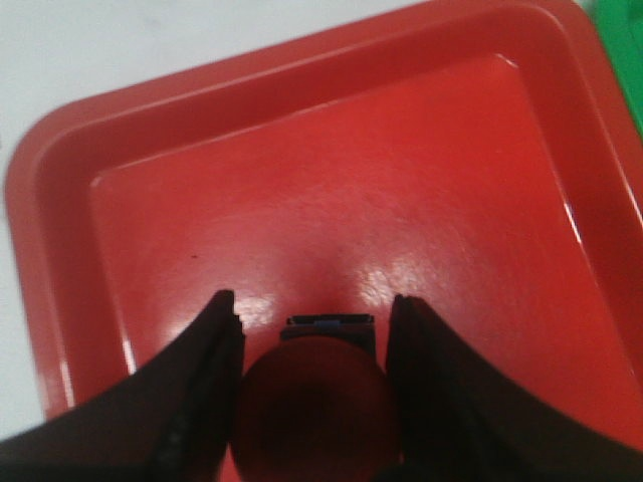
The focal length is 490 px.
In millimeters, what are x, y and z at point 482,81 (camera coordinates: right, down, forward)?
(79, -68, 246)

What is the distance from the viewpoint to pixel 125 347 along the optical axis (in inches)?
8.89

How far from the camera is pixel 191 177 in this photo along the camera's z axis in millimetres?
243

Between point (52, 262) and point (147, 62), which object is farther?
point (147, 62)

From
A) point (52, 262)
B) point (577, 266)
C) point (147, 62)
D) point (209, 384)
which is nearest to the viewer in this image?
point (209, 384)

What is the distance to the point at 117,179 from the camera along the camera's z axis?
9.53 inches

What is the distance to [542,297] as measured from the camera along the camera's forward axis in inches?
8.96

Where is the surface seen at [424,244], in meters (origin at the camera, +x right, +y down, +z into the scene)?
(0.048, 0.012, 0.234)

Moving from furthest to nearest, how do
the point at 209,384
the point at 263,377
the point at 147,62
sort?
the point at 147,62 > the point at 263,377 > the point at 209,384

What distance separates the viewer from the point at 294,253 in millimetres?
236

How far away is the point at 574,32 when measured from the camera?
0.217 metres

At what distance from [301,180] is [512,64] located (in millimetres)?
117

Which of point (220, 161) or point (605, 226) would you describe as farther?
point (220, 161)

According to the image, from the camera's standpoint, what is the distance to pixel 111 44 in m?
0.254

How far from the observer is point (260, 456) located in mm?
103

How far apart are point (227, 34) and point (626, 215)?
0.204m

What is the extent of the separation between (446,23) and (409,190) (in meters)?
0.076

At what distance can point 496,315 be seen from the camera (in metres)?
0.227

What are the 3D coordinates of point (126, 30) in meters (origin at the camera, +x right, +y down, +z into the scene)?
(-0.101, -0.097, 0.255)

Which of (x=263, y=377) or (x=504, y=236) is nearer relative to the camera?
(x=263, y=377)

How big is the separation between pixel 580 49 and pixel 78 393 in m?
0.254

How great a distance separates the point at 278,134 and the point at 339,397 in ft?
0.540
